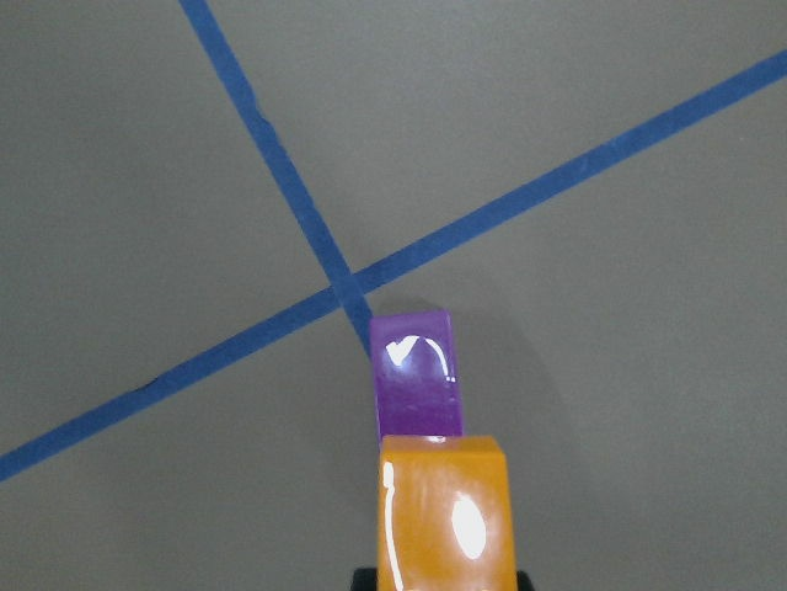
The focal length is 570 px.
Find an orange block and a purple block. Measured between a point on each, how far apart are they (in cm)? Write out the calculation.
Orange block: at (443, 510), depth ~ 14.0 cm
Purple block: at (415, 387), depth ~ 20.8 cm
Offset in the image plane ~ 2.0 cm
Depth offset = 20.8 - 14.0 = 6.8 cm
Straight-line distance = sqrt(offset in the image plane**2 + depth offset**2) = sqrt(2.0**2 + 6.8**2) = 7.1 cm
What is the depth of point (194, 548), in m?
0.242
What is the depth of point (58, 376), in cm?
24.4
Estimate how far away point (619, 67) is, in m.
0.230
